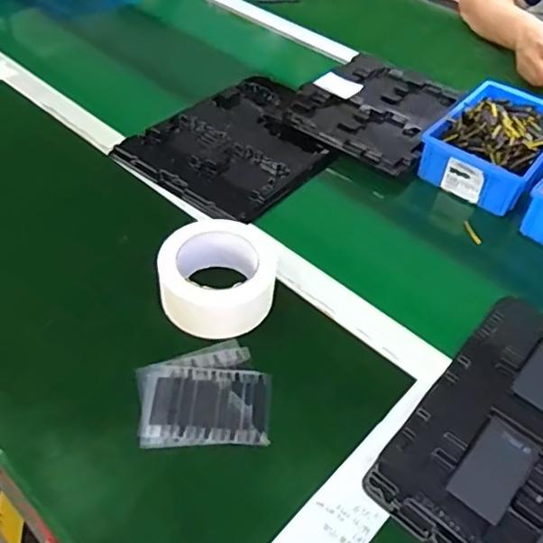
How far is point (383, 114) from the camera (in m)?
0.819
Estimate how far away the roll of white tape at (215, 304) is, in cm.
55.4
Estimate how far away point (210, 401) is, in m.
0.493
